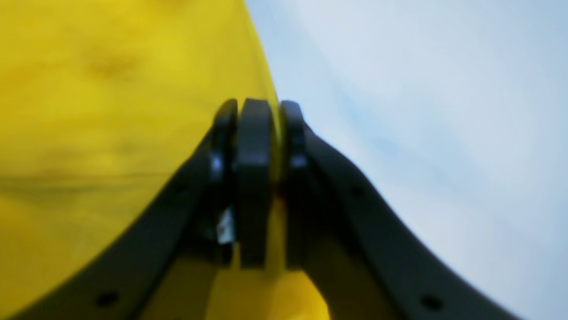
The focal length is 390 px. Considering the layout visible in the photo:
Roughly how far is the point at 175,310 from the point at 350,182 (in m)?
0.044

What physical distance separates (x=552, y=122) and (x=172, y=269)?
0.160 meters

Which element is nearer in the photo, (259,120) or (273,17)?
(259,120)

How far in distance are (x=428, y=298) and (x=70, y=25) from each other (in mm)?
149

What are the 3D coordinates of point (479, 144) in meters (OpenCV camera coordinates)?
(0.078, -0.006, 0.157)

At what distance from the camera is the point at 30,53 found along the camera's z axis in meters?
0.140

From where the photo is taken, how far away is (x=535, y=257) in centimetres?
15.7

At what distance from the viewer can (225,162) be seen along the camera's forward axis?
0.092 m

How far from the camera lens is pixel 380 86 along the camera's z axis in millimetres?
157

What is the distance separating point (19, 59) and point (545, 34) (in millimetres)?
203

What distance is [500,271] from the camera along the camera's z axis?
0.513 ft

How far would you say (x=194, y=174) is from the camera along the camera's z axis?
0.283 ft

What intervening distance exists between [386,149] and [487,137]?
0.132 ft

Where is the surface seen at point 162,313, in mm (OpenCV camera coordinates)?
(-20, 25, 62)

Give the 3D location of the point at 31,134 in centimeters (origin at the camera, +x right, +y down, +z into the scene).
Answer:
(-9.3, -0.9, 13.8)

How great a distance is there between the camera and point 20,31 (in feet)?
0.461

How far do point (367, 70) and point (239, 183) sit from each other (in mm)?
92

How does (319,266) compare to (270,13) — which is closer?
(319,266)

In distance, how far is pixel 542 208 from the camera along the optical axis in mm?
157

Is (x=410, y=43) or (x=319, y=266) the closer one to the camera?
(x=319, y=266)

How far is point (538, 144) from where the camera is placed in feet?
0.517
